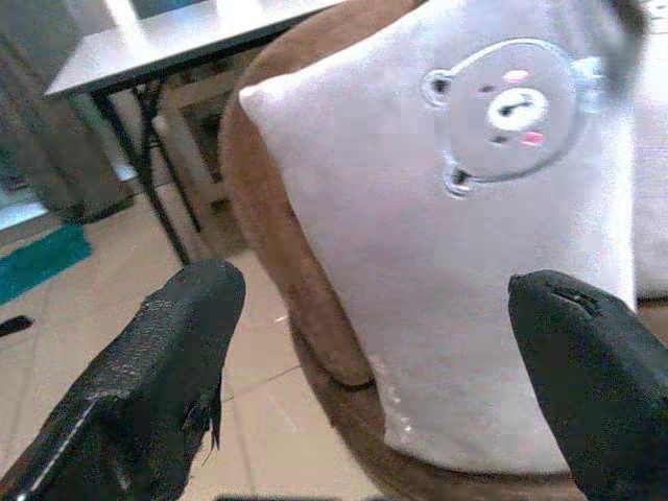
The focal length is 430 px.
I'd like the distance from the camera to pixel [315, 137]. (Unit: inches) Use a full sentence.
In camera coordinates, pixel [315, 137] has a depth of 12.0 in.

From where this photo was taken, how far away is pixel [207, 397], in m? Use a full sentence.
The range from the camera to pixel [207, 397] is 0.078 m.

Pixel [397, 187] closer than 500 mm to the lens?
yes

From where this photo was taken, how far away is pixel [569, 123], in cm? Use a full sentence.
The range from the camera to pixel [569, 123] is 24.6 cm.

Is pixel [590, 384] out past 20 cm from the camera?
no

